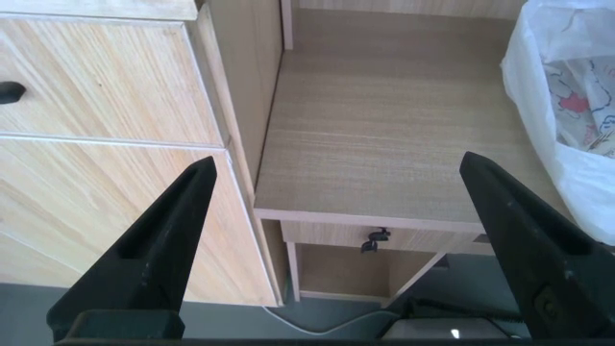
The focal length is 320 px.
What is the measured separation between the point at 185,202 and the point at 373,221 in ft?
1.073

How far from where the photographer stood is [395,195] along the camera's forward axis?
0.413m

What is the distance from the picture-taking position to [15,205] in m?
0.442

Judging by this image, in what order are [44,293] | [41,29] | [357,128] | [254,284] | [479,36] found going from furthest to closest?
[44,293], [254,284], [479,36], [357,128], [41,29]

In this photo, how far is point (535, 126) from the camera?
1.304 feet

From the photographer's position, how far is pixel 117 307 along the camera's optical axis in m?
0.068

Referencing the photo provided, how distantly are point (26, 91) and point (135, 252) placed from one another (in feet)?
0.885

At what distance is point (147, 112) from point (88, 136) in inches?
3.29

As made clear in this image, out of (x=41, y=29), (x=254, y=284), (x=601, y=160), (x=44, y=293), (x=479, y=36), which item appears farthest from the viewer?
(x=44, y=293)

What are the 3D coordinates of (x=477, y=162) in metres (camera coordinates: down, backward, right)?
(-0.006, -0.121, 0.065)

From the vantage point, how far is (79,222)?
48.0 cm

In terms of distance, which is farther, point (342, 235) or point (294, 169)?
point (342, 235)

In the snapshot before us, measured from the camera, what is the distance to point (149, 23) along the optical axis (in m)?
0.201

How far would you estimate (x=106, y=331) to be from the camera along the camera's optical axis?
0.203ft

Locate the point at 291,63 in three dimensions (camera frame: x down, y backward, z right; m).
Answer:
(-0.203, -0.556, -0.029)

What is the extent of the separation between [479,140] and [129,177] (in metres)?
0.480

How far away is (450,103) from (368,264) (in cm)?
60.3

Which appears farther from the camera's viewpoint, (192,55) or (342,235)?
(342,235)

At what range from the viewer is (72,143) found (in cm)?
31.3

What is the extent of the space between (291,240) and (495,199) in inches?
17.30

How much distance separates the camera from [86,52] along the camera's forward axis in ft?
0.732

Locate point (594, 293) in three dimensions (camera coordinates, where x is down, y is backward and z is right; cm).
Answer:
(2.6, -6.9, 6.3)

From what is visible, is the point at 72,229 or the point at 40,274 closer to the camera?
the point at 72,229
